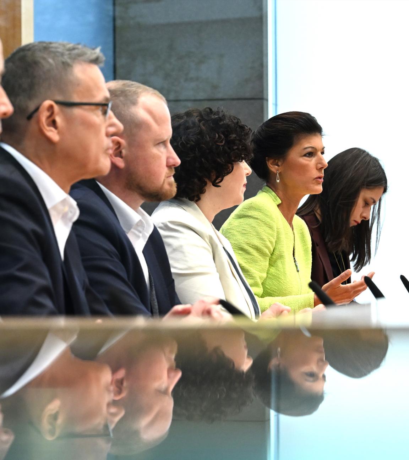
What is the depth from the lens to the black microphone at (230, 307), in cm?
524.9
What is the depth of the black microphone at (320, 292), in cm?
547.8
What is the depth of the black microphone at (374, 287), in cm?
575.8
